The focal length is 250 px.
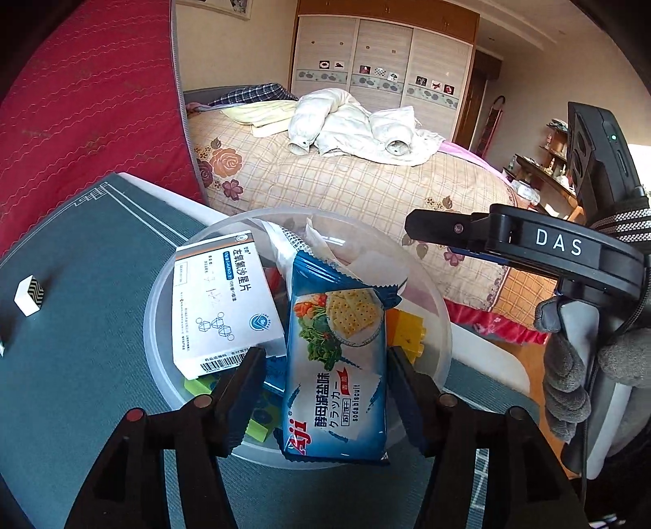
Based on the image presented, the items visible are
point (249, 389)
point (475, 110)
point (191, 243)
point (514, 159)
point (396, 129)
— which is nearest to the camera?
point (249, 389)

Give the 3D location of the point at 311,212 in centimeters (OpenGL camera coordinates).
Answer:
(-1.6, 7.7, -25.1)

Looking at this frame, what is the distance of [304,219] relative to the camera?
0.824 ft

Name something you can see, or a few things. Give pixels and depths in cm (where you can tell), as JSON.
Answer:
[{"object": "blue soda biscuit pack", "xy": [335, 366], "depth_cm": 10.0}, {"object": "clear plastic bowl", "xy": [156, 301]}, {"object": "white medicine box", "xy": [221, 301], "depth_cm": 14.1}, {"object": "table", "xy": [81, 366]}]

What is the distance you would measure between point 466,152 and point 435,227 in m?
1.338

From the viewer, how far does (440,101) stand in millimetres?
2381

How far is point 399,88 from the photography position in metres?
2.409

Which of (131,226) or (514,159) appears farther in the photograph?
(514,159)

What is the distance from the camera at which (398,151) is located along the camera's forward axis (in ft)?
2.710

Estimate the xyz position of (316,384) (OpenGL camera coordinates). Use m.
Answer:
(-0.004, -0.039, -0.095)

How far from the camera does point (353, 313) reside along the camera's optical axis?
112mm

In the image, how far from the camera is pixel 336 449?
84mm

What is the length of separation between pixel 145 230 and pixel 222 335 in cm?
22.5

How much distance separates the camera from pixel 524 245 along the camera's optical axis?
73 millimetres

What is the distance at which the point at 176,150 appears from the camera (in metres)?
0.578

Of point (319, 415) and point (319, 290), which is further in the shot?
point (319, 290)

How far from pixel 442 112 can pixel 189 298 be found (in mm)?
3661
